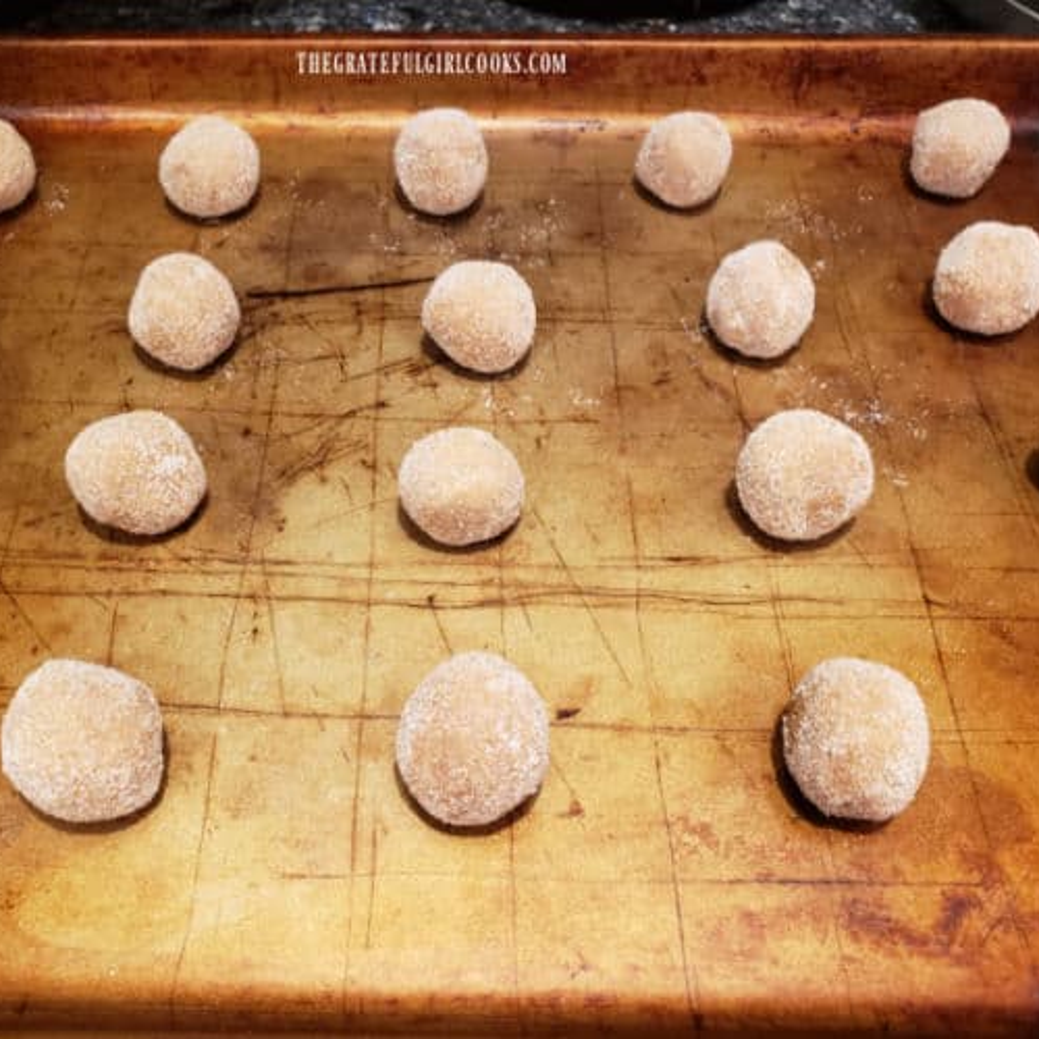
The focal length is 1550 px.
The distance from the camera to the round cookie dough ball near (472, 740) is 0.307 m.
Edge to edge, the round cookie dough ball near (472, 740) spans 0.035 m.
